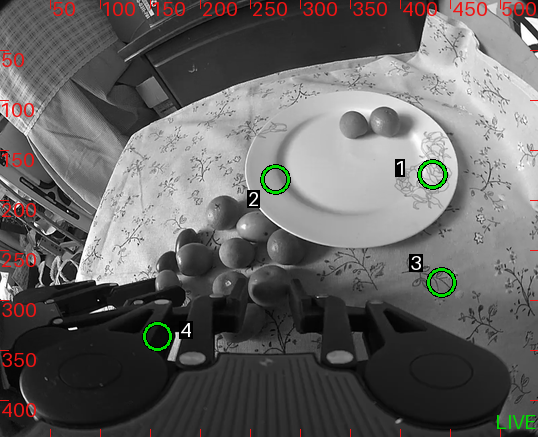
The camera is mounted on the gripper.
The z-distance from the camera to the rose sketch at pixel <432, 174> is 17.8 cm.
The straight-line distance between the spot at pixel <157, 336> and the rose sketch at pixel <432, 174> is 22.3 cm.
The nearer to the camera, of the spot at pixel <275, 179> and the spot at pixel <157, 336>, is the spot at pixel <157, 336>.
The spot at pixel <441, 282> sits 14.7 cm from the camera.
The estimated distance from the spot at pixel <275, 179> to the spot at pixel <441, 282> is 16.7 cm.
